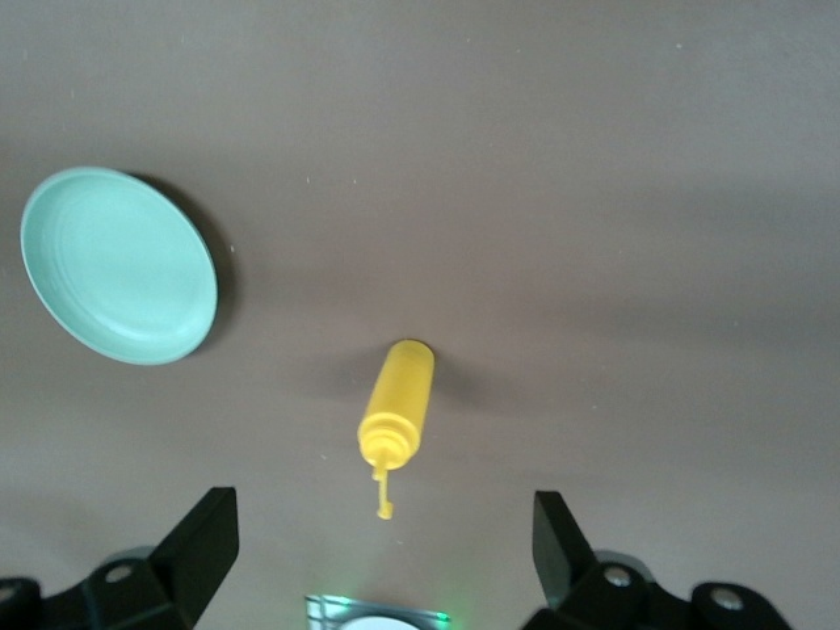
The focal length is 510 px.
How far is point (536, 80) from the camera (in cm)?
40.2
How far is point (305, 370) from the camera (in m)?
0.544
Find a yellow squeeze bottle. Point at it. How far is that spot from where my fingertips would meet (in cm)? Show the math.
Where the fingertips would meet: pixel (389, 502), depth ≈ 16.4 cm
Yellow squeeze bottle: pixel (391, 423), depth ≈ 38.8 cm
Ahead = object depth - fingertip depth = 38.8 - 16.4 = 22.4 cm
Right of the fingertips ≈ -1.3 cm
Down from the fingertips ≈ 2.1 cm
Straight-line distance = √(ahead² + right² + down²) = √(22.4² + (-1.3)² + 2.1²) = 22.5 cm
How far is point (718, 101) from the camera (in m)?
0.393
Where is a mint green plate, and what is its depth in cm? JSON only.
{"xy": [118, 261], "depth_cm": 51.1}
